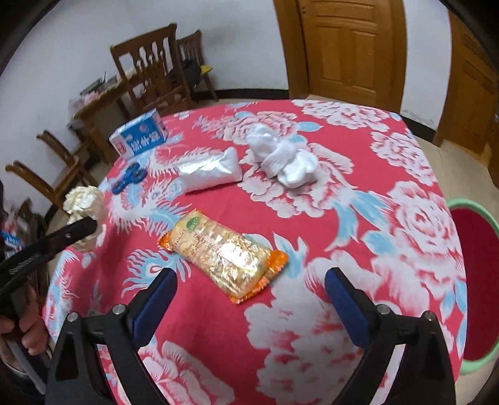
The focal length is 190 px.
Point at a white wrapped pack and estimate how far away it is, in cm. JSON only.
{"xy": [212, 171], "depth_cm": 19.1}
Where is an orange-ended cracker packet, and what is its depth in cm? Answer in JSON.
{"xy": [223, 249], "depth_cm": 14.1}
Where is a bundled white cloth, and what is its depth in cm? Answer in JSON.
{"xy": [287, 155], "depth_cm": 17.6}
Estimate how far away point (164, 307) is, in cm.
9.1
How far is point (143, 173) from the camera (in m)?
0.26
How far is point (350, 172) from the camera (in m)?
0.19
